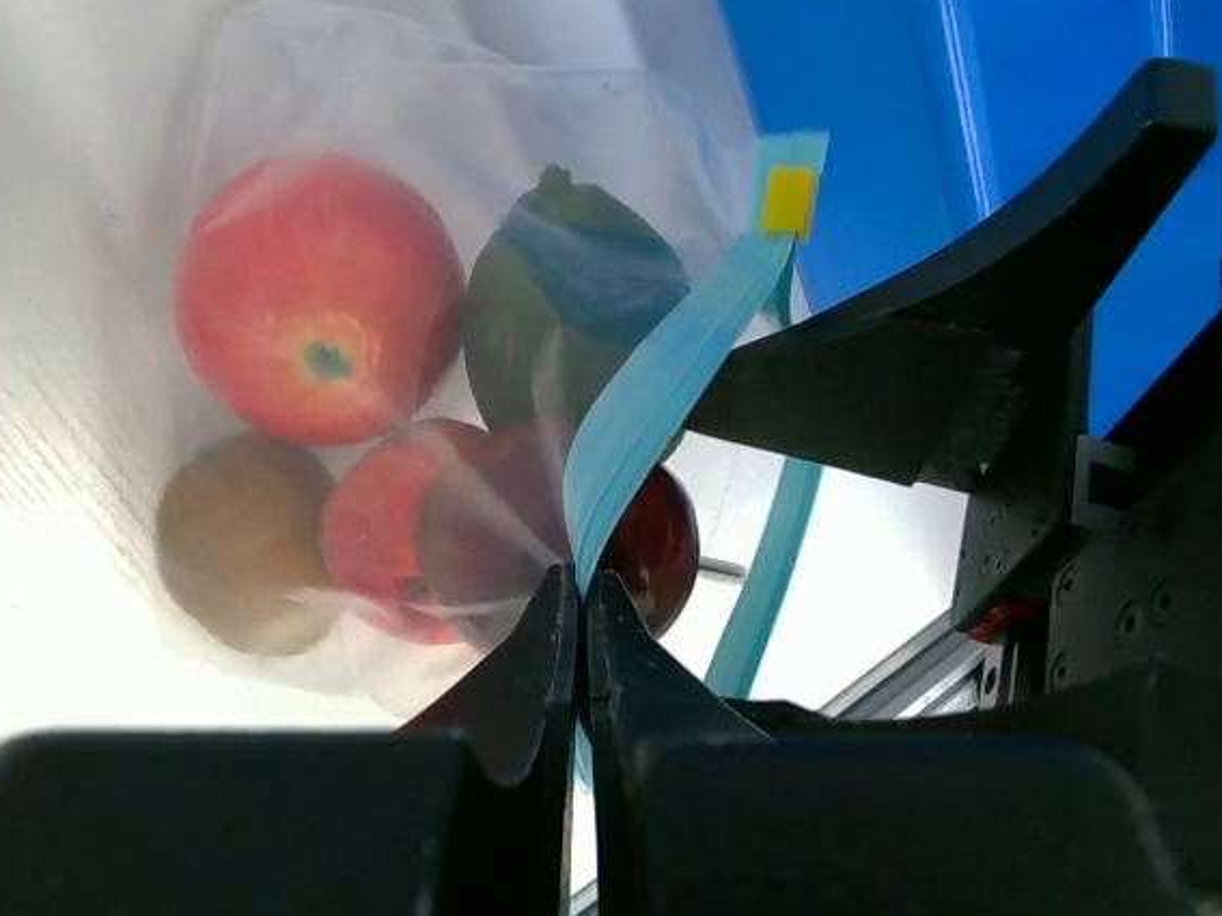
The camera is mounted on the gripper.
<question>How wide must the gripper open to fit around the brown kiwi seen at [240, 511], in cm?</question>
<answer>5.3 centimeters</answer>
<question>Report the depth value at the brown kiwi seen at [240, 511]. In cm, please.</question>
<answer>27.7 centimeters</answer>
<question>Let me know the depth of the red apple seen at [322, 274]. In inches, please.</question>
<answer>9.1 inches</answer>
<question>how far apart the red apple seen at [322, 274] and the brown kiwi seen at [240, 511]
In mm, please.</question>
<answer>92 millimeters</answer>
